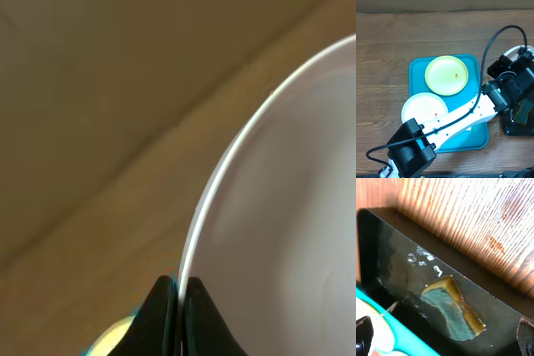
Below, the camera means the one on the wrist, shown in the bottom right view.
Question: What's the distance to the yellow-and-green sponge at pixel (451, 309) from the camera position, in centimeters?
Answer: about 22.4 cm

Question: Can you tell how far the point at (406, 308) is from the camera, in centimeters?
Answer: about 31.5 cm

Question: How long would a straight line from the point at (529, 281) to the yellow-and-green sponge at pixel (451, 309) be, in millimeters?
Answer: about 106 mm

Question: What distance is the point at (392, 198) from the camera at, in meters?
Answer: about 0.217 m

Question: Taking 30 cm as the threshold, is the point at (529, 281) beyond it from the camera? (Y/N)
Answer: N

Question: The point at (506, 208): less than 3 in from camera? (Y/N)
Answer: N

